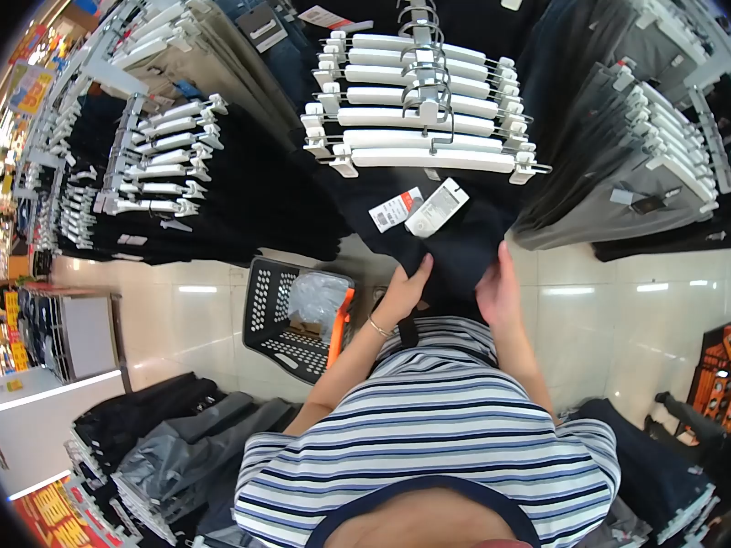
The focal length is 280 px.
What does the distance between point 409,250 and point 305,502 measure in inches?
12.65

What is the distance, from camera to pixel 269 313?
4.039ft

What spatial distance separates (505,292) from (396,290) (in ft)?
0.50

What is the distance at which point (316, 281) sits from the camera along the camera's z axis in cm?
139.9

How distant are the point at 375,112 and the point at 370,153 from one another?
0.05 metres

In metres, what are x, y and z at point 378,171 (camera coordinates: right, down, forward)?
(0.017, -0.147, 0.386)

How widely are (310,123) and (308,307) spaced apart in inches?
46.29

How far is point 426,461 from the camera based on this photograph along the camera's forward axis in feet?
0.62

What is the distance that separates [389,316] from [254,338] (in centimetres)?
89.5

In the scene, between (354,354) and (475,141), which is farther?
(354,354)

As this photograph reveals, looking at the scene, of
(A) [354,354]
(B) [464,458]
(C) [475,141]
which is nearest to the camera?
(B) [464,458]

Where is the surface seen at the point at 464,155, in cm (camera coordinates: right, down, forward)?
(11.3, -13.8, 29.1)

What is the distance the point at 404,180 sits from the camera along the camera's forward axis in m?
0.40

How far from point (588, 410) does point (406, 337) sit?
1.66 m

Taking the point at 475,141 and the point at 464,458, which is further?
the point at 475,141

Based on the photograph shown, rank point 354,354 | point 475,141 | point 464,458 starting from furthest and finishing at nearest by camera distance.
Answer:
point 354,354
point 475,141
point 464,458

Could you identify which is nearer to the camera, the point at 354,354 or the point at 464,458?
the point at 464,458

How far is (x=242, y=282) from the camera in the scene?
1654 millimetres

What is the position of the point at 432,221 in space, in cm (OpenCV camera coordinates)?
(10.4, -8.2, 42.4)

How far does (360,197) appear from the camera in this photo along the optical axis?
0.43 m

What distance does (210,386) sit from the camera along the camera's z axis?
1.72 meters

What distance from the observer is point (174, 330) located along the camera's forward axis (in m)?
1.89

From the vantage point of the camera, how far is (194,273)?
1.74m
